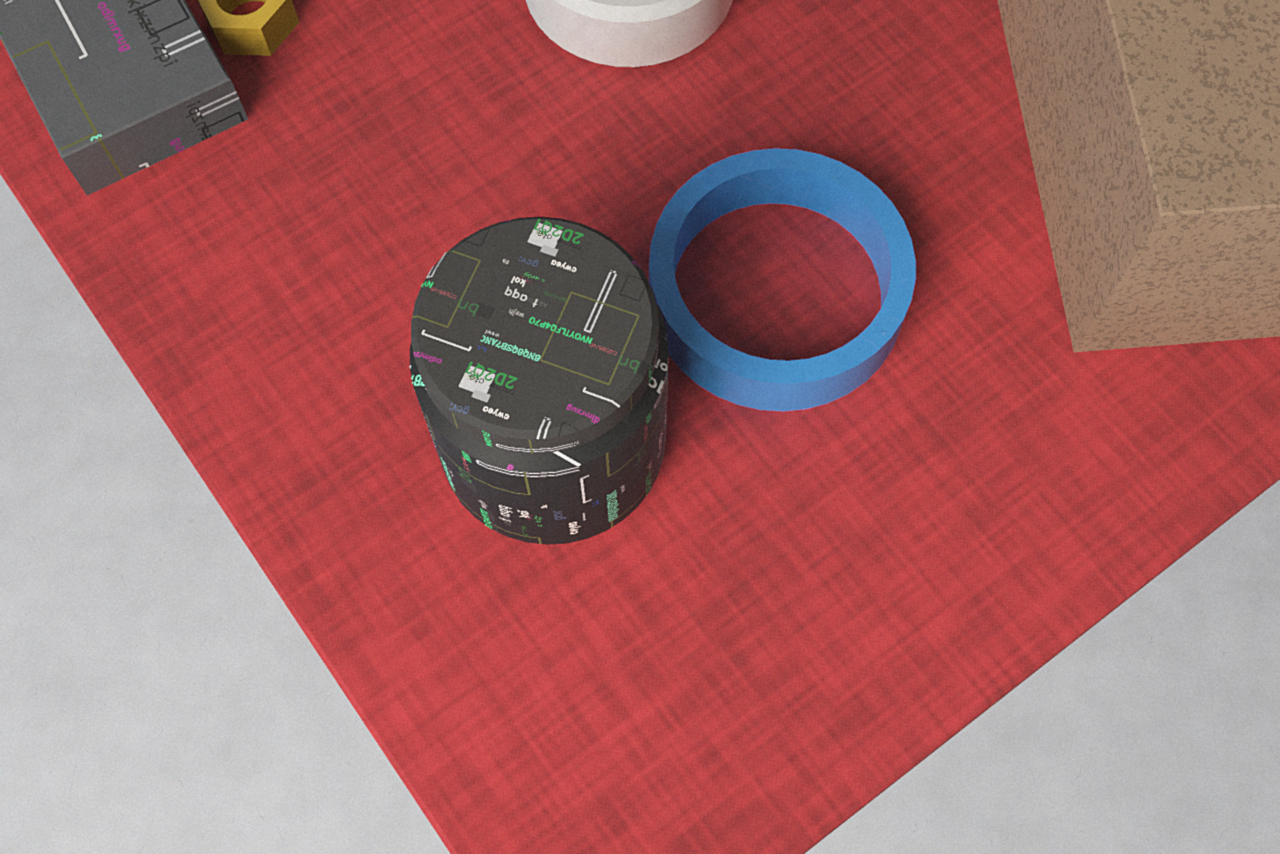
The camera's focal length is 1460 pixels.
From where the camera stands, is the jar at [542, 378] or point [143, 509] closer? Reply in plain English. Comparing the jar at [542, 378] and point [143, 509], the smaller distance from the camera belongs to the jar at [542, 378].
From where the camera stands, is point [930, 532] or point [937, 36] closer? Reply in plain English. Comparing point [930, 532] and point [937, 36], the smaller distance from the camera belongs to point [930, 532].
In this picture, how far from the camera is point [499, 519]? Give it in mm. A rough figure will do. Reply in plain English. Along the camera's viewing axis, point [499, 519] is 475 millimetres out.
